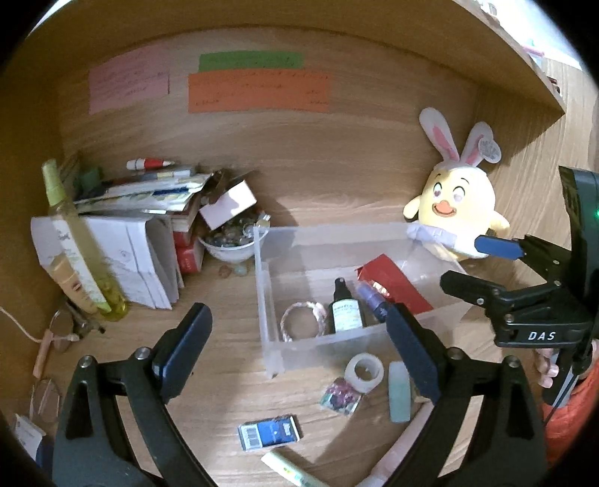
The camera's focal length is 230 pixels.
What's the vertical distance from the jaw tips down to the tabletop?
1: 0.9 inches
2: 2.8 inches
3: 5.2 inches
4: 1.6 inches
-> 3
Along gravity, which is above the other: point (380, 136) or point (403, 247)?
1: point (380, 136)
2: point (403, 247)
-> 1
